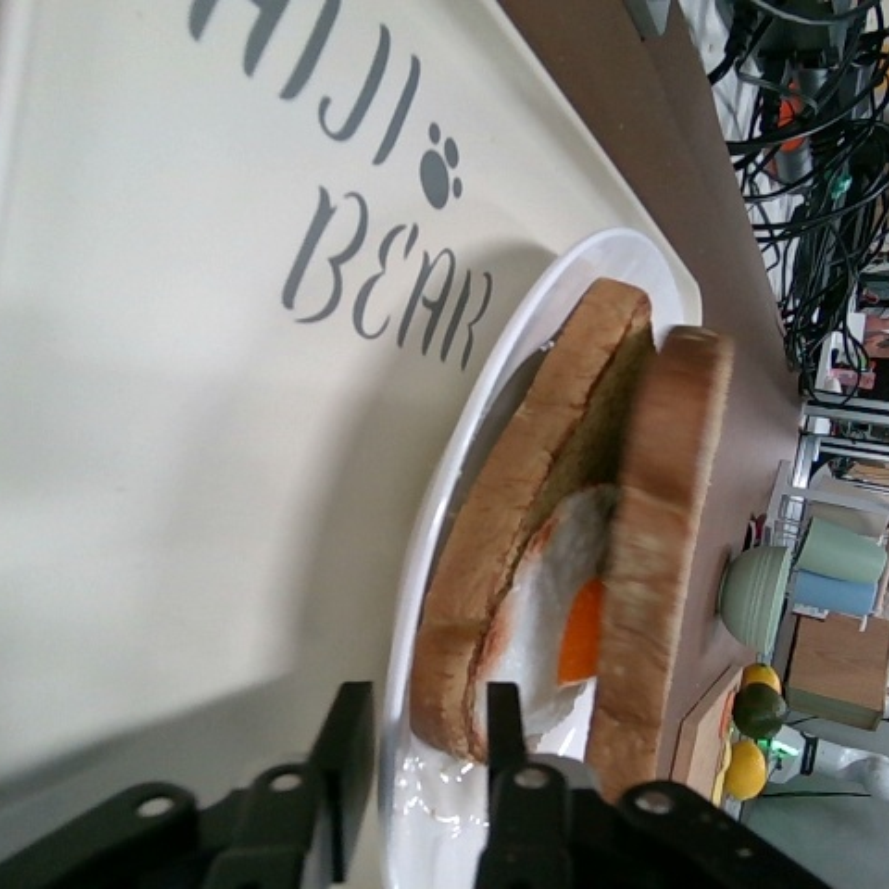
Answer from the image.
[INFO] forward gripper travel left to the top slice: 0.7 cm
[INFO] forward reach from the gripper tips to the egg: 3.6 cm
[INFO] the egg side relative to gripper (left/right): Right
